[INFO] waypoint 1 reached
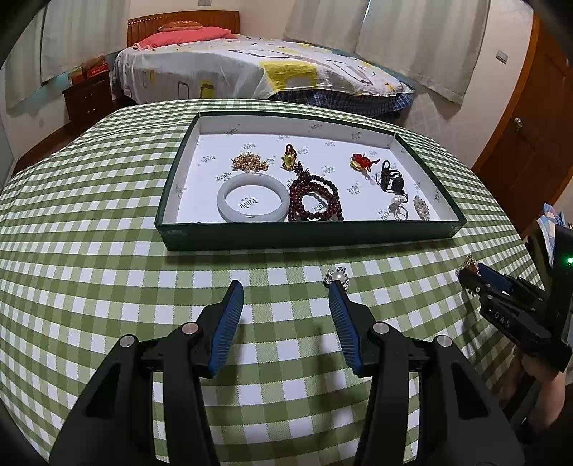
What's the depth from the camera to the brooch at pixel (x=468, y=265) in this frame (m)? 0.188
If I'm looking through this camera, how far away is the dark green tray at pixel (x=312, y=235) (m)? 0.174
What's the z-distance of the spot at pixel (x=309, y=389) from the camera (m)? 0.117
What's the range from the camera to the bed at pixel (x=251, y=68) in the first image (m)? 0.435
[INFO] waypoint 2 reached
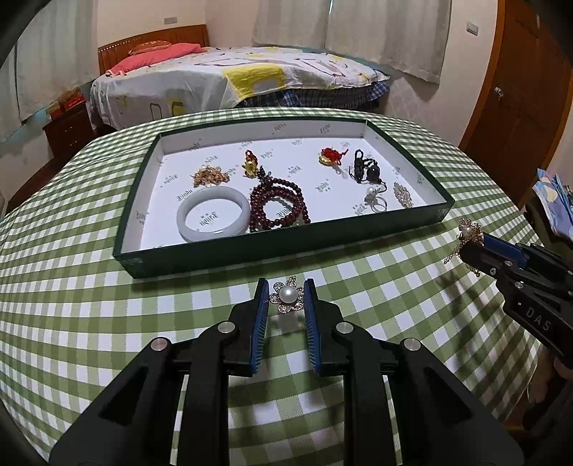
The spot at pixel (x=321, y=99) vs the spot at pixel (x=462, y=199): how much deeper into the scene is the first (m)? 0.512
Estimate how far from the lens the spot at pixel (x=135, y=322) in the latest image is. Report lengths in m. 0.124
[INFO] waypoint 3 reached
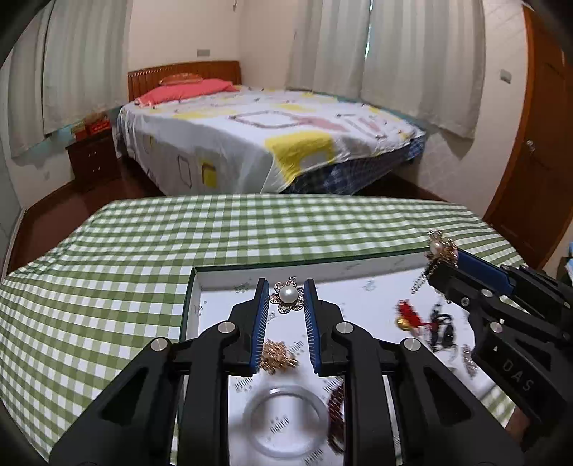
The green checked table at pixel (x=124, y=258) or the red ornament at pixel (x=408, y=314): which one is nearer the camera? red ornament
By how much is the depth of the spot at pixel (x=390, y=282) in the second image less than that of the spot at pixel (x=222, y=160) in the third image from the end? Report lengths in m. 0.081
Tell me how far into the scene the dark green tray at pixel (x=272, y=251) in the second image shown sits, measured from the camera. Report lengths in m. 0.167
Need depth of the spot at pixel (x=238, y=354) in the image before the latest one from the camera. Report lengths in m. 0.068
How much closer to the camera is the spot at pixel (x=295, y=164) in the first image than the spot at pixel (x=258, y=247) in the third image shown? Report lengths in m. 0.044
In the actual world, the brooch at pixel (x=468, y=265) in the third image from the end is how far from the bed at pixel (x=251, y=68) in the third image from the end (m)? 0.587
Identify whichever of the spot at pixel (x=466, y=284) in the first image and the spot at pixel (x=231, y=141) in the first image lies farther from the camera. spot at pixel (x=231, y=141) in the first image
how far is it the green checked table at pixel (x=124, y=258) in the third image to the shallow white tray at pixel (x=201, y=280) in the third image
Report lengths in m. 0.149
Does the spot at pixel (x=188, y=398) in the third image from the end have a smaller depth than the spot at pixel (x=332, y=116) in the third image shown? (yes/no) Yes.
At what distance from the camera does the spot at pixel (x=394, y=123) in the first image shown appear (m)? 1.499
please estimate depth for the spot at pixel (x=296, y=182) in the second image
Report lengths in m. 0.240
